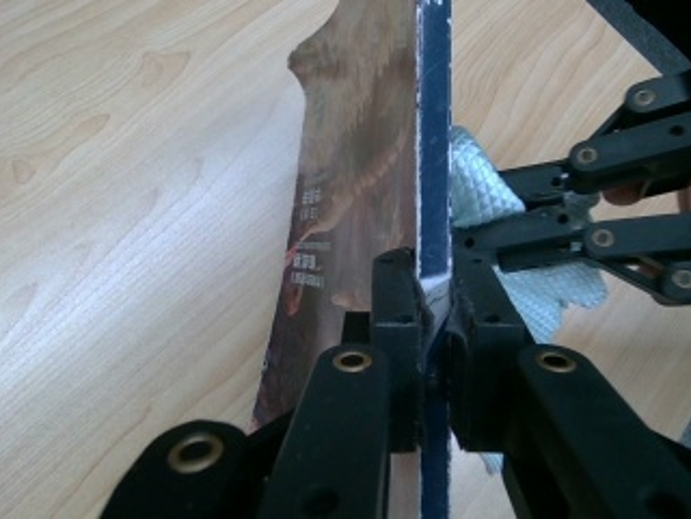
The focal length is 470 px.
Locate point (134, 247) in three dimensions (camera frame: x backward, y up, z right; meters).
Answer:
(-0.285, 0.007, -0.124)

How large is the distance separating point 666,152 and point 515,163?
0.220m

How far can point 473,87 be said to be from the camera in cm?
35.0

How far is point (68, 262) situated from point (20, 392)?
0.072 m

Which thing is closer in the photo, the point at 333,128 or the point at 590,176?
the point at 590,176

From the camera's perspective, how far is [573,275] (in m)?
0.160

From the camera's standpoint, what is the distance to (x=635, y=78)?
0.378 metres

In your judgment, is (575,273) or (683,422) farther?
(683,422)

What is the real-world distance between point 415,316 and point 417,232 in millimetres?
21

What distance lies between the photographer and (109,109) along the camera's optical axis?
302mm

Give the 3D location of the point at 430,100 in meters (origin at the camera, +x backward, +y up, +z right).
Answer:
(-0.093, 0.032, 0.017)

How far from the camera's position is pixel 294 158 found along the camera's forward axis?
1.029 feet

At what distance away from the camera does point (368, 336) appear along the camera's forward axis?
88mm

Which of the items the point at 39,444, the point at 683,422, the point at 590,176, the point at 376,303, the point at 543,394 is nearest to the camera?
the point at 543,394

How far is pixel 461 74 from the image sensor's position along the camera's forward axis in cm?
35.1

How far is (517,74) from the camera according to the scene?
35.9cm

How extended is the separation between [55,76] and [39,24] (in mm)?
38
